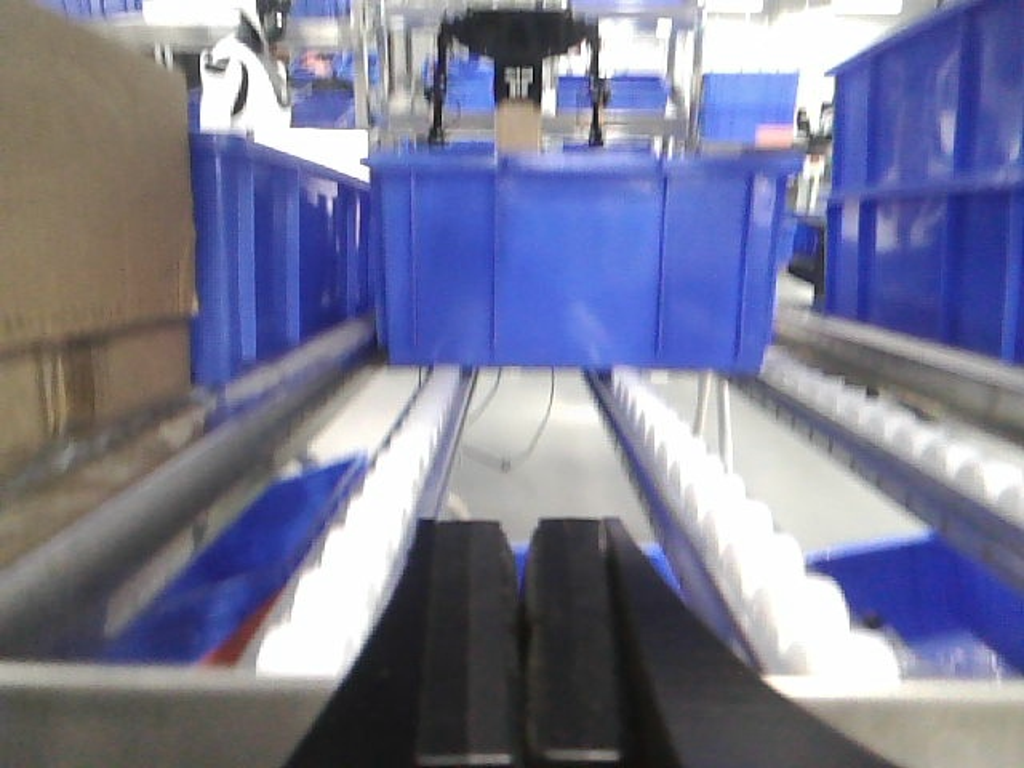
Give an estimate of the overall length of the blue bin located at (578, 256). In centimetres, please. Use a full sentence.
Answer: Measured along its longest side, the blue bin located at (578, 256) is about 32.1 cm.
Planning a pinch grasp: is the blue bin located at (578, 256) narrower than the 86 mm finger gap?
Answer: No.
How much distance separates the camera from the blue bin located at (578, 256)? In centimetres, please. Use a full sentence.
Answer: The blue bin located at (578, 256) sits 63.4 cm from the camera.
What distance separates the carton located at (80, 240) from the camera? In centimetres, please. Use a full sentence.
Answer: The camera is separated from the carton located at (80, 240) by 32.6 cm.
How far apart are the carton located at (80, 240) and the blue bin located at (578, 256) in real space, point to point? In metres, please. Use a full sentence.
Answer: The direct distance between the carton located at (80, 240) and the blue bin located at (578, 256) works out to 0.385 m.
